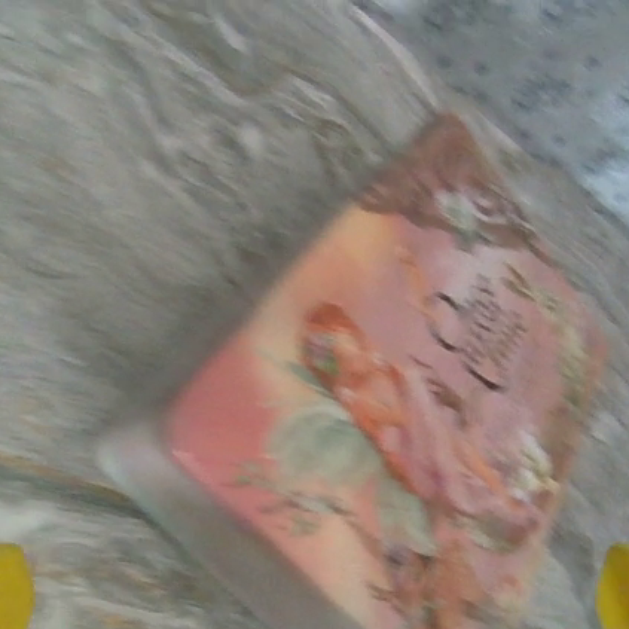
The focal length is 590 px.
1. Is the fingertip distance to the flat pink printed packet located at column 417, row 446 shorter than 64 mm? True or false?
False
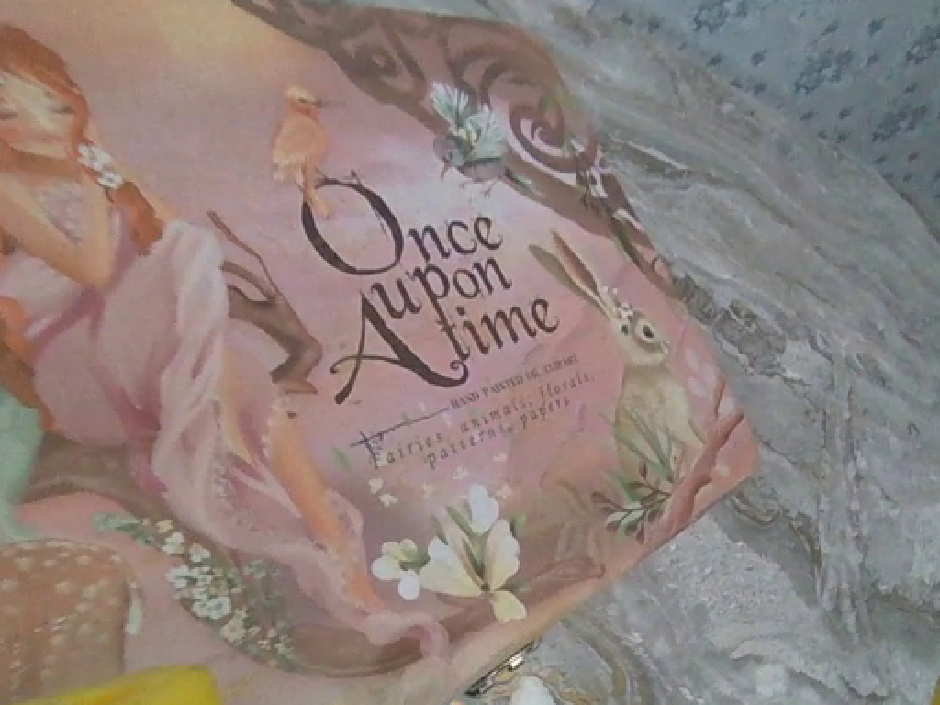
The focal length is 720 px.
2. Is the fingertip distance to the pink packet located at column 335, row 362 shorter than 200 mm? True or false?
True
